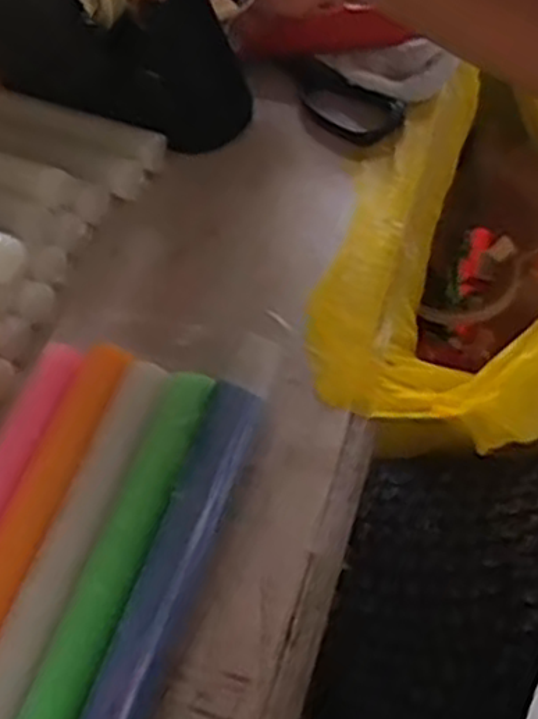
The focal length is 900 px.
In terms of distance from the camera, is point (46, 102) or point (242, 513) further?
point (46, 102)

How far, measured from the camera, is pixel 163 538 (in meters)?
0.38

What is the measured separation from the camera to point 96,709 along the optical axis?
0.36m

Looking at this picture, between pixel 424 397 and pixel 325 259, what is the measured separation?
86mm

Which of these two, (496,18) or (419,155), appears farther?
(419,155)

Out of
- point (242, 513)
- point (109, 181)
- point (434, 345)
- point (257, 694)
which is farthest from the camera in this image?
point (434, 345)

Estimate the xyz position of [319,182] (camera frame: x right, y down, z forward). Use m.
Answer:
(0.028, -0.097, 0.487)

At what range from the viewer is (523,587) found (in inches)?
18.91

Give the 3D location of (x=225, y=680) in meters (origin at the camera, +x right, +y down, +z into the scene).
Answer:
(-0.016, 0.121, 0.371)

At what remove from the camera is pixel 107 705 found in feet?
1.17

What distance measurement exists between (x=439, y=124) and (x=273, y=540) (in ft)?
0.82

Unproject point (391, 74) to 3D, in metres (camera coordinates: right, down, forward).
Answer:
(0.071, -0.164, 0.500)

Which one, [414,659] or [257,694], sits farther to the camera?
[414,659]

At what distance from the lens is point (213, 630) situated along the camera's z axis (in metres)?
0.38

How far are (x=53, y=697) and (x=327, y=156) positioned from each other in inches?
11.60

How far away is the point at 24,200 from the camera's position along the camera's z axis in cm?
48.6

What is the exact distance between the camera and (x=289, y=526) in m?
0.40

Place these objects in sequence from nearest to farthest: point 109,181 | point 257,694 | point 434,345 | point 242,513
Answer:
point 257,694, point 242,513, point 109,181, point 434,345

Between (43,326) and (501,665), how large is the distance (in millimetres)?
291

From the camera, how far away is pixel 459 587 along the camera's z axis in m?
0.52

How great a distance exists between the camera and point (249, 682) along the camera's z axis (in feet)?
1.21

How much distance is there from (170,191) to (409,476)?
22.7 cm

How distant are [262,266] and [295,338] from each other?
0.05 metres
